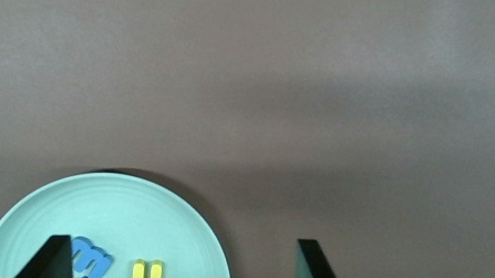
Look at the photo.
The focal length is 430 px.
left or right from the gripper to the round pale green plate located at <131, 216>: Left
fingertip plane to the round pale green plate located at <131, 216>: 18 cm
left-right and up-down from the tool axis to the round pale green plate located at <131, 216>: Left 6 cm and down 5 cm
